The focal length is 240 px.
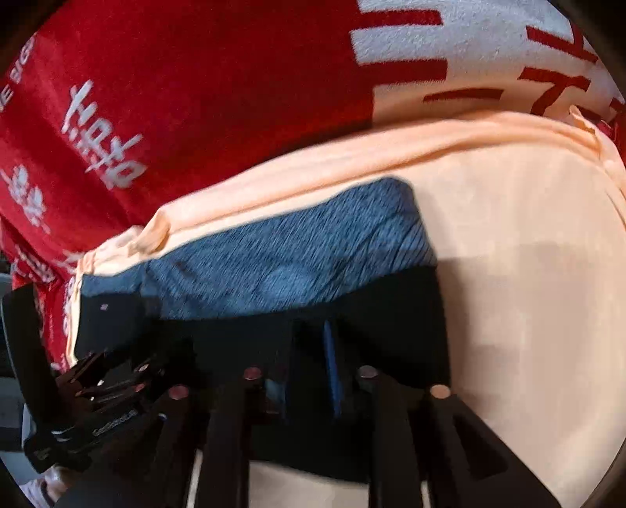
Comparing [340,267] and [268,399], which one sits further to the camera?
[340,267]

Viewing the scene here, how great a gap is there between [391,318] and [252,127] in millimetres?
156

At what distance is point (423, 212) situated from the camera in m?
0.140

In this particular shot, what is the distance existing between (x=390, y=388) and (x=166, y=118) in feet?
0.693

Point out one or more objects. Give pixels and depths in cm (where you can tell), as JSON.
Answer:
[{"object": "peach cloth", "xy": [528, 274]}, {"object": "pants", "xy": [391, 313], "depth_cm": 10.6}]

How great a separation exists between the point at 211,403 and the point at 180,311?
0.121 m

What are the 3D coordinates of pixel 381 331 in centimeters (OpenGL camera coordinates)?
(3.4, -3.1, -10.5)

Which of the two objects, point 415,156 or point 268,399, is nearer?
point 268,399

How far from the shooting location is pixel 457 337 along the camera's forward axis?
0.375 feet

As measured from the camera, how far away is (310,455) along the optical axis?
10.0 cm

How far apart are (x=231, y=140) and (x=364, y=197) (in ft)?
0.380

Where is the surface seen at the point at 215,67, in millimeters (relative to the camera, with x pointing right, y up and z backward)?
(-56, 122, -103)

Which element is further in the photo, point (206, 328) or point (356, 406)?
point (206, 328)

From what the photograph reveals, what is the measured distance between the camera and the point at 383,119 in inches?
5.84

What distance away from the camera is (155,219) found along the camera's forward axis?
0.249 meters

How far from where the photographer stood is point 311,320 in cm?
12.5

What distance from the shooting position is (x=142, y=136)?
0.144m

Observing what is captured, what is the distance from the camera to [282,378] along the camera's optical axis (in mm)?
74
